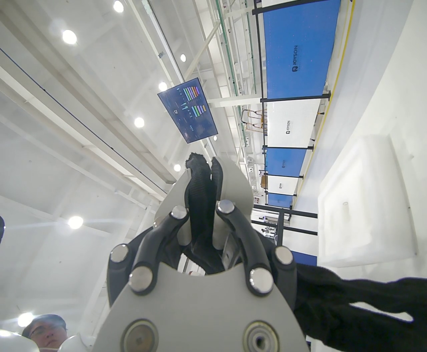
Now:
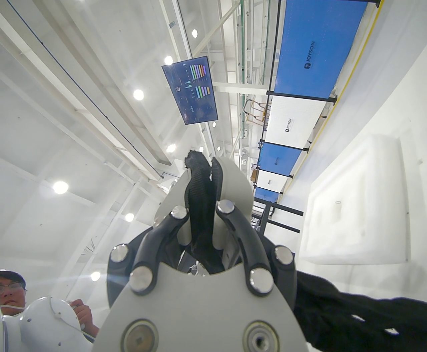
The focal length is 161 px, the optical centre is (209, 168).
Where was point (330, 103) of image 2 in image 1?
[324, 99]
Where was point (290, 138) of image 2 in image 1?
[292, 139]
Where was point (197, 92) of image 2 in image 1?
[194, 111]
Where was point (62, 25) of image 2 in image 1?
[60, 70]
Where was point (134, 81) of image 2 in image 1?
[133, 111]
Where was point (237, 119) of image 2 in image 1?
[236, 129]
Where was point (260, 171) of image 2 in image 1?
[269, 176]
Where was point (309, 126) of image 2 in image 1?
[309, 125]
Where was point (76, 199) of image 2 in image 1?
[92, 231]
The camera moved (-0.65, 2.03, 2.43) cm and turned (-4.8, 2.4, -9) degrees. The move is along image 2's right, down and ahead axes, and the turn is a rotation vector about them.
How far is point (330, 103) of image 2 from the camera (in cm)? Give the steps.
Match in image 1: (324, 99)
Lens distortion: too large to triangulate
Depth by eye ≈ 259.0 cm
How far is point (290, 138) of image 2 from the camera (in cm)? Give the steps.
Match in image 1: (292, 139)
Lens distortion: small
With the camera's turn undone = (292, 139) rotated by (4.8, -2.4, 9) degrees = (289, 139)
Parallax in x = 289 - 290 = -1 px, too small to triangulate
Depth by eye ≈ 351.0 cm
